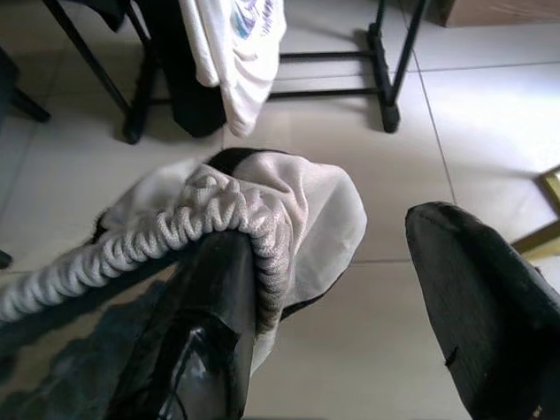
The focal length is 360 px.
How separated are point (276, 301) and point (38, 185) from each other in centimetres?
99.4

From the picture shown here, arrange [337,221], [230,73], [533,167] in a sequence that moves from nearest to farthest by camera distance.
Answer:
[337,221]
[230,73]
[533,167]

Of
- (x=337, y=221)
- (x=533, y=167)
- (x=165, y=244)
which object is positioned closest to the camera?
(x=165, y=244)

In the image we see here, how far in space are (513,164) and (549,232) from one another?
29.2cm

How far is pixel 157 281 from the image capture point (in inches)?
3.81

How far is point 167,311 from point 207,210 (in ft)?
0.11

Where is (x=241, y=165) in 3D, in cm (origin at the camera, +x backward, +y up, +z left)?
(-13.3, 1.7, 1.5)

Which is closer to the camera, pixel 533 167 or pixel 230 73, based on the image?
pixel 230 73

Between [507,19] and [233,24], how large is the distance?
913 mm

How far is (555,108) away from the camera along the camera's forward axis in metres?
0.90

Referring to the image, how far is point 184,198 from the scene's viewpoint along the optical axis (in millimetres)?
97

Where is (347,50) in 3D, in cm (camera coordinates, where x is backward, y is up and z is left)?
(-104.3, 47.2, -19.9)

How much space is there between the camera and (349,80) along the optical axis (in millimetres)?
990

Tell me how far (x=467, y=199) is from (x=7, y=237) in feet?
3.52

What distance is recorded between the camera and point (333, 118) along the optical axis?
3.021ft

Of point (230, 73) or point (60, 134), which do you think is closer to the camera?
point (230, 73)

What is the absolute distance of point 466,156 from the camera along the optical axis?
855 millimetres

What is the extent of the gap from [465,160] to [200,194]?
0.90 m

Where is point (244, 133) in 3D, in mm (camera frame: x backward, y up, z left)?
(-789, 171, 79)

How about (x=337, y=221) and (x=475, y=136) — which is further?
(x=475, y=136)

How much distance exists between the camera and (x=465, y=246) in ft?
0.23

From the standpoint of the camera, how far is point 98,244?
0.10 m

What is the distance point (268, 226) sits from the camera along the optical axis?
87 mm
